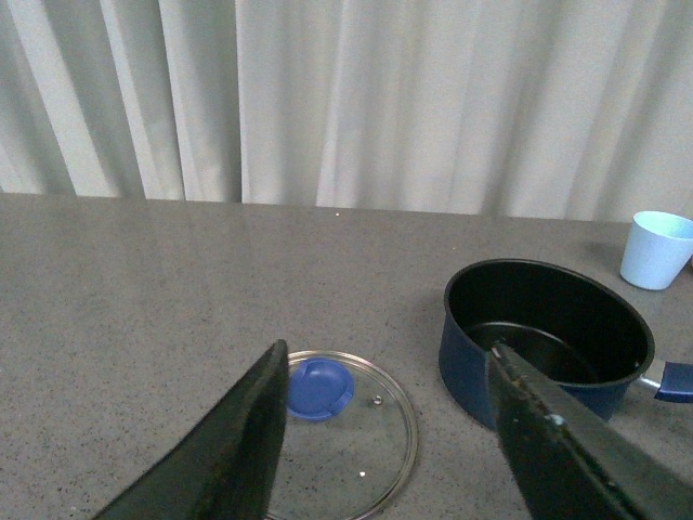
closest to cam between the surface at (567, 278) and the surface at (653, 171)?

the surface at (567, 278)

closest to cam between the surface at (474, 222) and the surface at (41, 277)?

the surface at (41, 277)

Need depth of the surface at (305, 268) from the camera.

~22.7 inches

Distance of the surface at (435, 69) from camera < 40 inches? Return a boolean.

true

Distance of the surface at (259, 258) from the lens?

~23.5 inches

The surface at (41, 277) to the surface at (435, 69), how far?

~23.4 inches

